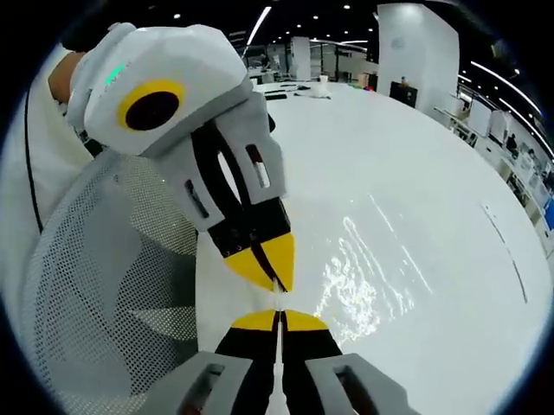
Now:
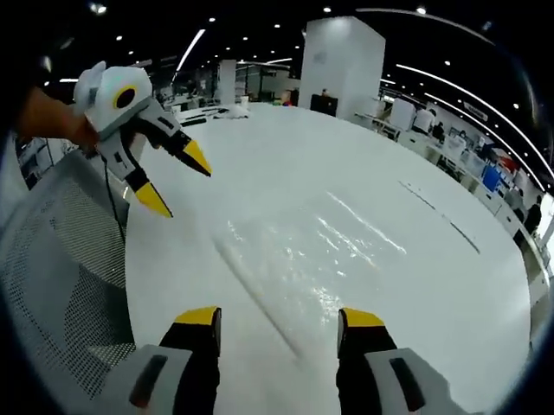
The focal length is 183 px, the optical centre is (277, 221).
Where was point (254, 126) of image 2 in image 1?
[338, 110]
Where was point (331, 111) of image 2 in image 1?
[410, 101]
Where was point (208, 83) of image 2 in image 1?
[281, 58]
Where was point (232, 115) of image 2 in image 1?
[313, 94]
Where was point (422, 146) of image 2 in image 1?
[497, 158]
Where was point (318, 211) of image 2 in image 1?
[406, 225]
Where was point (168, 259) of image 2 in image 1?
hidden
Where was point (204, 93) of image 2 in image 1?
[279, 68]
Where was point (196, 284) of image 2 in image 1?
hidden
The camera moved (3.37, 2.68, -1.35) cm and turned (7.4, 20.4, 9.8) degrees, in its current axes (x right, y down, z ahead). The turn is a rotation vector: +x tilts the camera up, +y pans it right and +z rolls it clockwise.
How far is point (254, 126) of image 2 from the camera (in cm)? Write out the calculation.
Same point in image 1: (338, 110)
Lens distortion: too large to triangulate
Depth by eye: about 64.4 cm
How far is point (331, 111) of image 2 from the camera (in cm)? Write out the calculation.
Same point in image 1: (410, 101)
Lens distortion: too large to triangulate
Depth by eye: about 213.4 cm
